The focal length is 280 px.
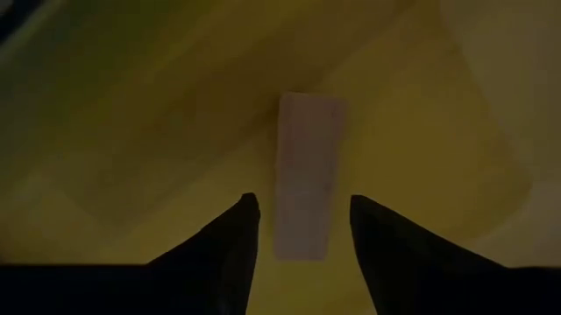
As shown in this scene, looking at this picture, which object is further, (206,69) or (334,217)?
(334,217)

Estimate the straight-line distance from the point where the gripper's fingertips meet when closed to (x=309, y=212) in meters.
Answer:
0.02

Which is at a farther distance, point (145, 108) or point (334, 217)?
point (334, 217)

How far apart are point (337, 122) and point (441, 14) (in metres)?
0.06

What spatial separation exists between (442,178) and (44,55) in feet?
0.62

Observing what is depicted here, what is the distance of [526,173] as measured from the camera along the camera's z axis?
14.5 cm

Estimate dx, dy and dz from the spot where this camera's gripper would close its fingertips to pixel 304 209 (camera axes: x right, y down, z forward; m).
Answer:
(0.000, 0.003, 0.019)

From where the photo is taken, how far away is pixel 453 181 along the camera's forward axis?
144 mm

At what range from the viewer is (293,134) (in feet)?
0.39

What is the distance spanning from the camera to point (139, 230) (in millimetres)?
144

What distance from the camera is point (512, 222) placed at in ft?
0.50

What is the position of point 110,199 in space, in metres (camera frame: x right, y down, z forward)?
(-0.084, 0.020, 0.139)

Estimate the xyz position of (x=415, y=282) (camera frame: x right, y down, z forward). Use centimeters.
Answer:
(3.1, 2.8, 6.5)

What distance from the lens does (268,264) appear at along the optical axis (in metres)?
0.15

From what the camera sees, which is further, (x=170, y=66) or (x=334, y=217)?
(x=334, y=217)

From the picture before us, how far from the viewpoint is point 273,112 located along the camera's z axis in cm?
12.9

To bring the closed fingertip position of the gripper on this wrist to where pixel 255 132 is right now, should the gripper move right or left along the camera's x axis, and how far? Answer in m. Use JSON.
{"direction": "left", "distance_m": 0.023}

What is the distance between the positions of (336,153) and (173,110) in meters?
0.07

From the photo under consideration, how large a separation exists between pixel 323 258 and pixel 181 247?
3.46 inches

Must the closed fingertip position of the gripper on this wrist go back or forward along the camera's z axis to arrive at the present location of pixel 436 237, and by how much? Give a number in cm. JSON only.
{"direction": "back", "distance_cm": 3.8}

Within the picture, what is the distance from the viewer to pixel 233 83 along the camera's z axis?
0.12 m

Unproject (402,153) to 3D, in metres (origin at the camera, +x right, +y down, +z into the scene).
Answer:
(0.059, -0.003, 0.138)

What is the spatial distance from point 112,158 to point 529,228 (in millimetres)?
220

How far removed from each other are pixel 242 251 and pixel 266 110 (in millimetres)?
71

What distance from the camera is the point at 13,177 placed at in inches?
5.19
